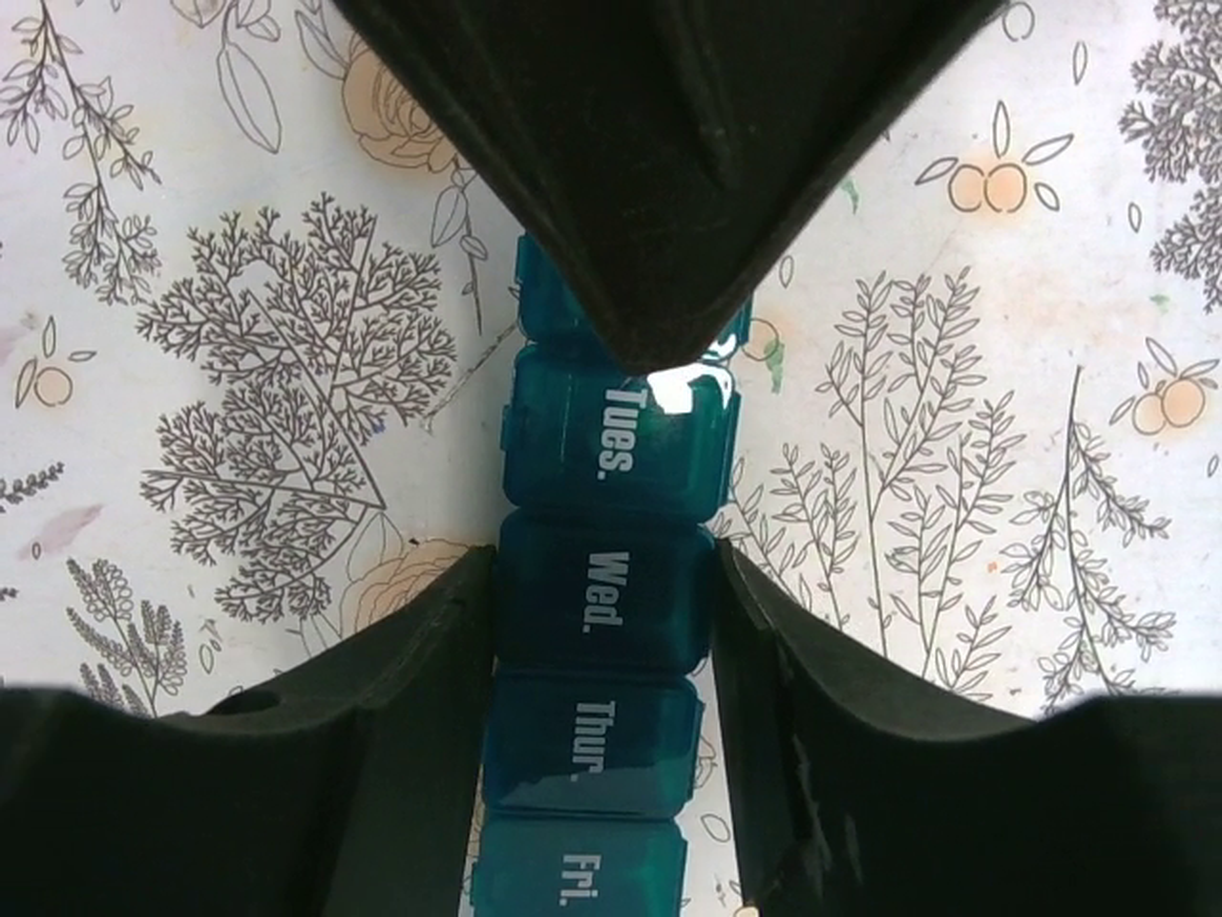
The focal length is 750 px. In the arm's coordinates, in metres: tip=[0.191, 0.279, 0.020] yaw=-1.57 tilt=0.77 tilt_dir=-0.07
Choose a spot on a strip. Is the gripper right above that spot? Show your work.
Strip: pixel (611, 459)
Where the gripper would land: (604, 563)
Error right in the picture ≈ 0.000 m
Error up in the picture ≈ 0.023 m
Picture right, in the arm's axes = (cos(yaw), sin(yaw)) = (cos(-1.57), sin(-1.57)) = (0.001, -1.000)
Picture up, in the arm's axes = (-sin(yaw), cos(yaw)) = (1.000, 0.001)
Move = error right × picture right + error up × picture up = 0.000 × (0.001, -1.000) + 0.023 × (1.000, 0.001) = (0.023, 0.000) m
New position = tip + move = (0.191, 0.279) + (0.023, 0.000) = (0.214, 0.279) m
Distance to move = √(0.023² + 0.000²) = 0.023 m
Lined up (within 0.02 m)? 0.023 ≥ 0.02, so no
